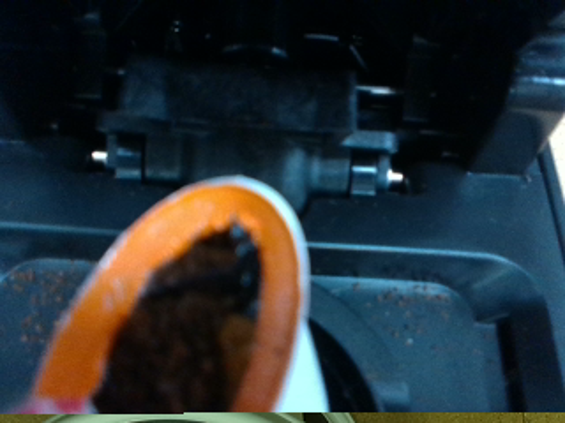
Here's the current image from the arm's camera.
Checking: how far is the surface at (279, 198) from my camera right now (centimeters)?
9.5 centimeters
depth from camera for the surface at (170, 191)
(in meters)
0.099 meters
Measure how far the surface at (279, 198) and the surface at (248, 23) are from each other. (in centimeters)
3.3 centimeters
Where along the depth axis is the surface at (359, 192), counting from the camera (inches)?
4.0 inches
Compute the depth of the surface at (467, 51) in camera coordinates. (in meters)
0.101 meters
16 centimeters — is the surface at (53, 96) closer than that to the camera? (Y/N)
Y
